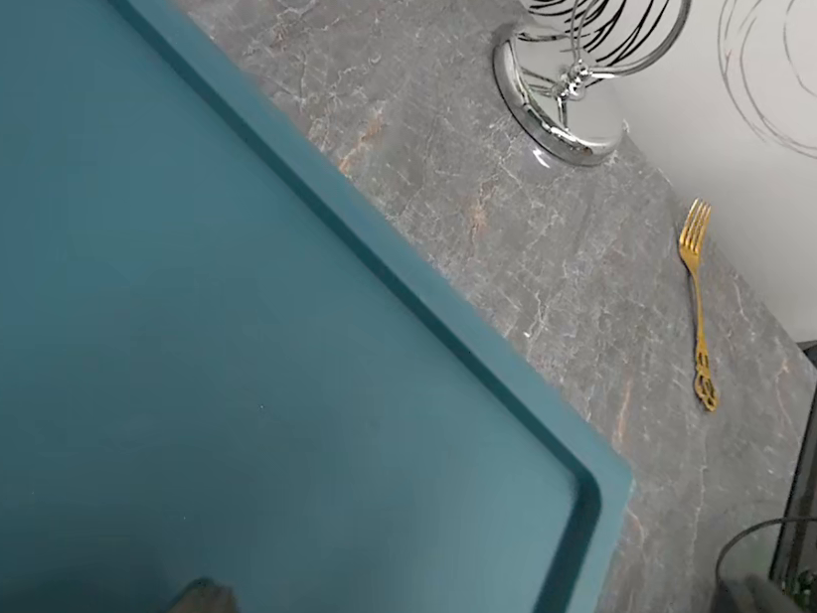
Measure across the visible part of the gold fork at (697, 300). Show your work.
Real span ≈ 19.1 cm
Edges: (694, 201), (701, 403)
Span in pixels = √((701 - 694)² + (403 - 201)²) = 202 px
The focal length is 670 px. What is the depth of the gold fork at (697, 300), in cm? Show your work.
Depth = focal length × real span / span in pixels = 670 × 19.1 / 202 = 63.4 cm
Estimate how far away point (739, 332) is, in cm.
63.8
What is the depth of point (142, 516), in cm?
10.1
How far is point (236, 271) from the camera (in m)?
0.129
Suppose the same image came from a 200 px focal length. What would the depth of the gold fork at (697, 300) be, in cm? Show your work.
Depth = focal length × real span / span in pixels = 200 × 19.1 / 202 = 18.9 cm
